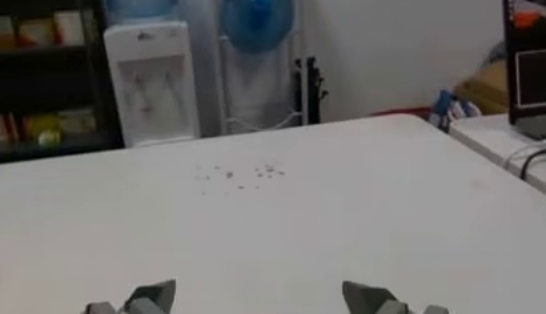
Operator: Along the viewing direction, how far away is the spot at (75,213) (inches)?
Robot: 20.0 inches
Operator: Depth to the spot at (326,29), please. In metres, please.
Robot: 2.039 metres
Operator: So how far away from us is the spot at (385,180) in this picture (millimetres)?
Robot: 553 millimetres
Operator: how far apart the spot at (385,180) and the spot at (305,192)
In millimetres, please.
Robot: 103 millimetres
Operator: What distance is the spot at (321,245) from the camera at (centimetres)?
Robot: 43.0 centimetres
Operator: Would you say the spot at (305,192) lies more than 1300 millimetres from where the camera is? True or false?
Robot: false
